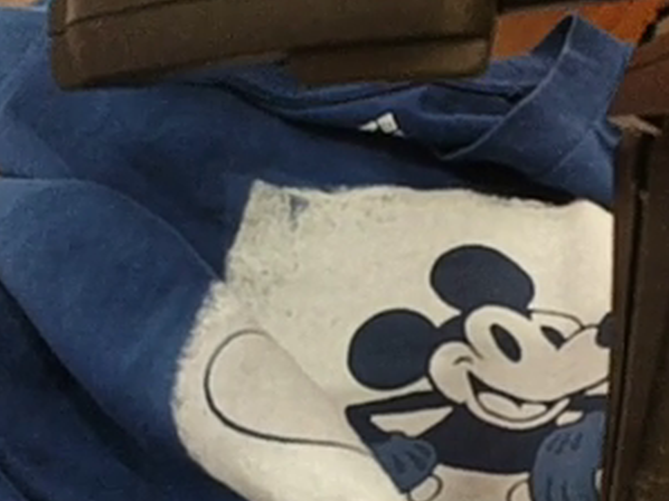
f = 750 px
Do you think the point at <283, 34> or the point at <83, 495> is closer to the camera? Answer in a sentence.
Between the point at <283, 34> and the point at <83, 495>, the one more in the foreground is the point at <283, 34>.
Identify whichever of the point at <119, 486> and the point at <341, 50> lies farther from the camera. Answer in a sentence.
Seen from the camera, of the point at <119, 486> and the point at <341, 50> the further one is the point at <119, 486>.
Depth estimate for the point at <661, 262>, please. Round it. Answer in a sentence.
The point at <661, 262> sits 8cm from the camera.
